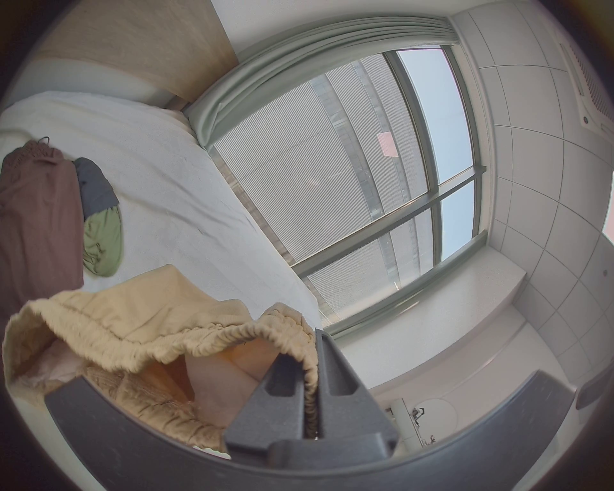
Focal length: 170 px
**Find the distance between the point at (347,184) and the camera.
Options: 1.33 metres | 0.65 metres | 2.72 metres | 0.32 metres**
1.33 metres

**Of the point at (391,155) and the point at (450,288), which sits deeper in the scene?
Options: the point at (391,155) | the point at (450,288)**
the point at (450,288)

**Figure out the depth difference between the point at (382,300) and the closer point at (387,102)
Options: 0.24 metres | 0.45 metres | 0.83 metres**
0.83 metres

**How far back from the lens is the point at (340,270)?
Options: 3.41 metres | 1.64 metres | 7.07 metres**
1.64 metres

